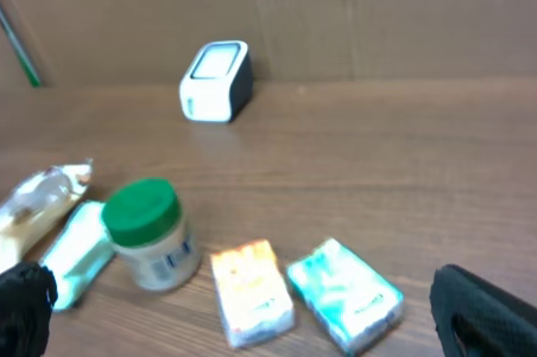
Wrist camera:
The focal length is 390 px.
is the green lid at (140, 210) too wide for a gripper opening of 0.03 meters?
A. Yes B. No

A

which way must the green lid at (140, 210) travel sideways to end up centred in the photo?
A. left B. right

B

